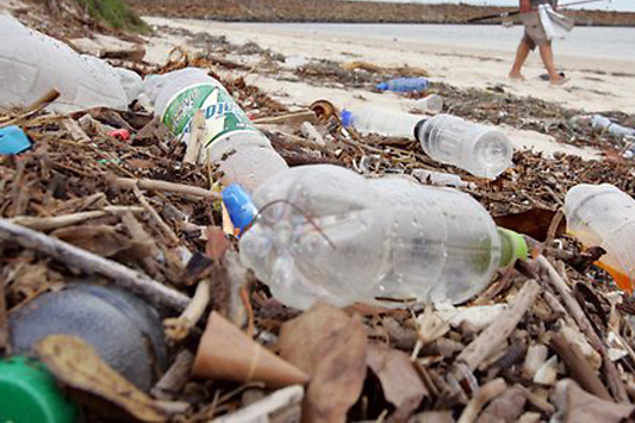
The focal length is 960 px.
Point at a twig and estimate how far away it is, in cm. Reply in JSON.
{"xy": [586, 329], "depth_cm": 63.4}
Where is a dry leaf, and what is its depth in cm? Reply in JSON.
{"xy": [94, 375], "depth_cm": 48.6}
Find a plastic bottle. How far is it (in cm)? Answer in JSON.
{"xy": [369, 241], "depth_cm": 62.6}
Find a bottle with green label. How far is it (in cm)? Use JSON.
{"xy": [220, 124], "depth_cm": 87.9}
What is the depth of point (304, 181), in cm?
64.1
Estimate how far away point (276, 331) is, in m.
0.568
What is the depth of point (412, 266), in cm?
65.4
